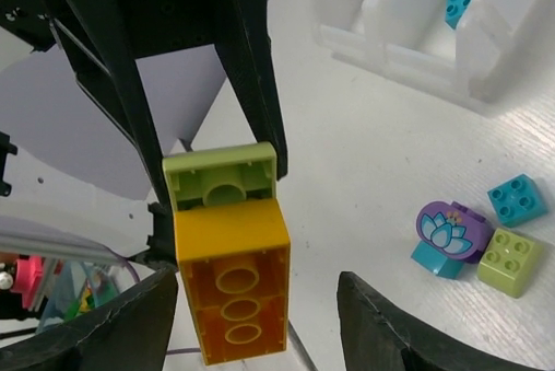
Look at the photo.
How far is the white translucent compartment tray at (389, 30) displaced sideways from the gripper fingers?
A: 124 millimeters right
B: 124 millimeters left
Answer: A
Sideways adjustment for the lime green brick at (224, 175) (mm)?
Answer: 8 millimeters left
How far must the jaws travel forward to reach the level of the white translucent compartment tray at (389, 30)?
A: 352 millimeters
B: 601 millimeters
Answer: A
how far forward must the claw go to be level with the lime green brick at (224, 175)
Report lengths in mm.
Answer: 9 millimeters
